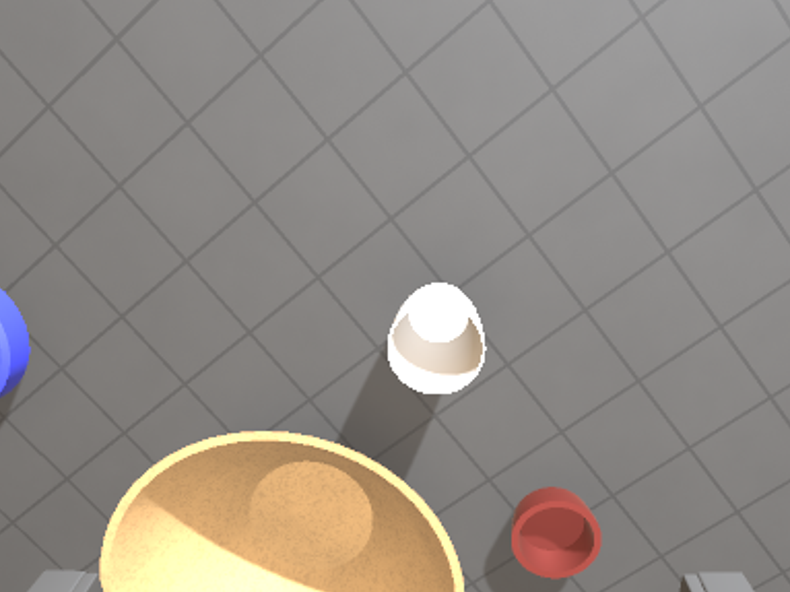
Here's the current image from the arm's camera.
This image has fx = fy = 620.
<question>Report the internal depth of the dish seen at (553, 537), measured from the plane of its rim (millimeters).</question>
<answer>17</answer>
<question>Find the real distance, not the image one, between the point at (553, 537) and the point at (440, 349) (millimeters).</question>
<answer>147</answer>
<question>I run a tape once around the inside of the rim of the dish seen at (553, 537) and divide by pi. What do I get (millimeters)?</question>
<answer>45</answer>
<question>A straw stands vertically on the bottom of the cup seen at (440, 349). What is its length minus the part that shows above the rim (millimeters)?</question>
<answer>60</answer>
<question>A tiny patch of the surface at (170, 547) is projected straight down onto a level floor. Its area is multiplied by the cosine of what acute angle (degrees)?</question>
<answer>54</answer>
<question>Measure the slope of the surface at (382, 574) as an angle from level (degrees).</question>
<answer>52</answer>
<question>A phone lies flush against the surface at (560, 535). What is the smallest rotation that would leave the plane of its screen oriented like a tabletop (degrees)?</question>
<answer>1</answer>
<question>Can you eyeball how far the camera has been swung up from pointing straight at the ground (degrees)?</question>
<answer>15</answer>
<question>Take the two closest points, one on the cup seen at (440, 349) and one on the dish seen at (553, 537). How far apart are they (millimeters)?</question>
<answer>105</answer>
